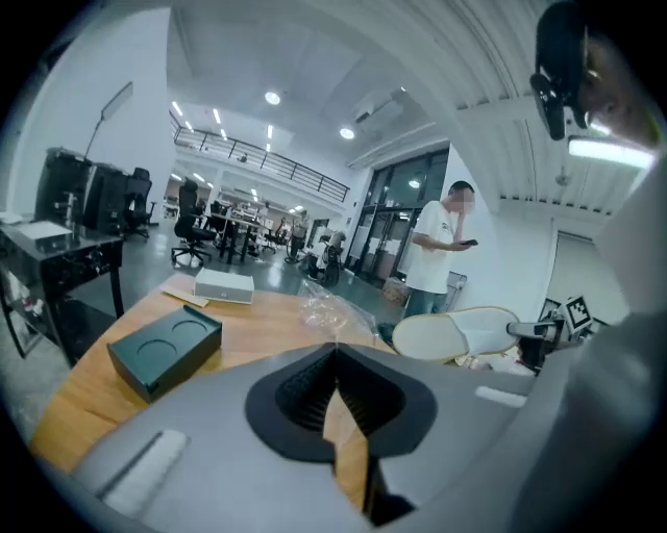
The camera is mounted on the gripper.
How far is point (229, 272) to point (208, 180) (metres)? Format: JSON
=> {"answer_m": 5.14}
Tell me the distance from the viewpoint to point (208, 180). I need it in metres. Format: JSON
=> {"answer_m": 4.51}
Say the depth of point (229, 272). I need it in metres. Format: JSON
=> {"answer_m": 2.00}
Taking depth into account, what's the distance between point (339, 127) and point (318, 134) (metres)? Format: JSON
=> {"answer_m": 0.96}
